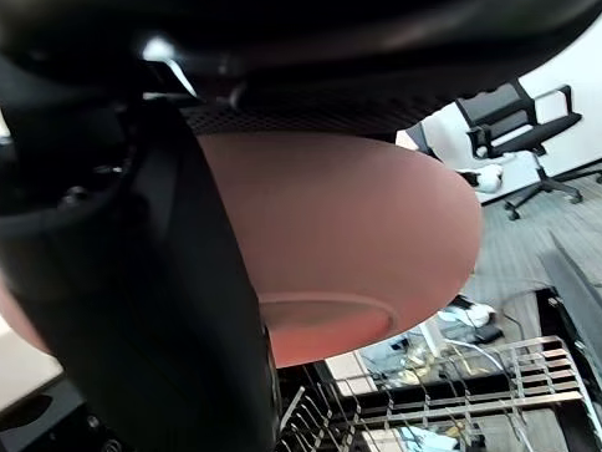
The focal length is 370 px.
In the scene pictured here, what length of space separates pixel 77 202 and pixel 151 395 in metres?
0.037

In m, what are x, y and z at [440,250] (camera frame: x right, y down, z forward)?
(0.036, 0.007, 0.099)

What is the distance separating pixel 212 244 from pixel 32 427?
269mm

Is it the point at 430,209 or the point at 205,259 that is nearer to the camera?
the point at 205,259

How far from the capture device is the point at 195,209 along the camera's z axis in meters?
0.056

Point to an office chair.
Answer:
(525,136)

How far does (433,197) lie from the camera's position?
95 mm

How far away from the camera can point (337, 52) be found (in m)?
0.050

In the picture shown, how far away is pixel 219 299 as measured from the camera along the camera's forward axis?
6.1 cm

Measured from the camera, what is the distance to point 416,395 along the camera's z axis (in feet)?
1.605

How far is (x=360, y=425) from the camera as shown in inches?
21.08

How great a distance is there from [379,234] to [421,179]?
0.65 inches

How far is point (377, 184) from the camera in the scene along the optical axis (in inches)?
3.44

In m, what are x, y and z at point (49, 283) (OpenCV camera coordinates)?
(-0.034, 0.008, 0.049)

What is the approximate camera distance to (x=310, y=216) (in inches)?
3.31

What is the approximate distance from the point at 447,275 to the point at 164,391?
76 mm

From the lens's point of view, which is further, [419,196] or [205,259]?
[419,196]

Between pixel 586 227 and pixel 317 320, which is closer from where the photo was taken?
pixel 317 320
